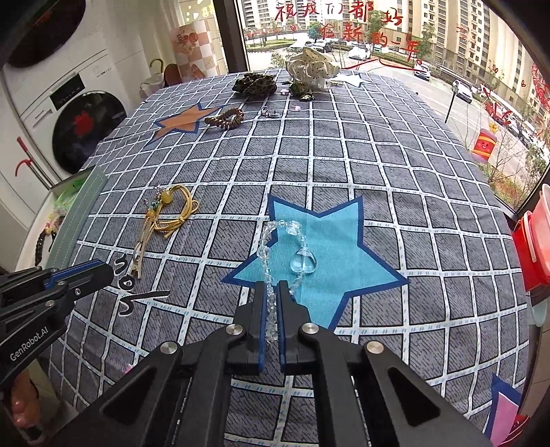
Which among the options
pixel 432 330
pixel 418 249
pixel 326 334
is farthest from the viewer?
pixel 418 249

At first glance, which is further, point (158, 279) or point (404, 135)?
point (404, 135)

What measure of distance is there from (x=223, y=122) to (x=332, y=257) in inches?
9.28

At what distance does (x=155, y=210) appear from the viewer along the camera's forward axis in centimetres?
19.4

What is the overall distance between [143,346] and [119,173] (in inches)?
10.54

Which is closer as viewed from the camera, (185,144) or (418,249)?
(418,249)

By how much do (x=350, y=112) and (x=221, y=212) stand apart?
0.255 m

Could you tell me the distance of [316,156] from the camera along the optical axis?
0.709 feet

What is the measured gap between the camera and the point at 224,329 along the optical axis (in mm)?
78

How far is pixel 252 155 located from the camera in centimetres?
23.0

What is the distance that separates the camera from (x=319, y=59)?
266 mm

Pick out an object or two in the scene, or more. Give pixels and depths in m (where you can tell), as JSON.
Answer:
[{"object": "counter", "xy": [343, 165], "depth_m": 0.205}, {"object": "crystal chain", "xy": [275, 241]}]

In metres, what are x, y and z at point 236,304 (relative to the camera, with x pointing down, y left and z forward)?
(0.049, 0.023, 0.142)

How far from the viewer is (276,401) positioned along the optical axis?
0.336 feet

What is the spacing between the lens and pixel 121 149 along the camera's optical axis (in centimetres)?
31.8

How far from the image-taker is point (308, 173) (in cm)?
20.0

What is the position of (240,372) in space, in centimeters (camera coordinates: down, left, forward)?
(5.1, 1.1, 6.6)

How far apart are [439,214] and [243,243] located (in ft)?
0.622
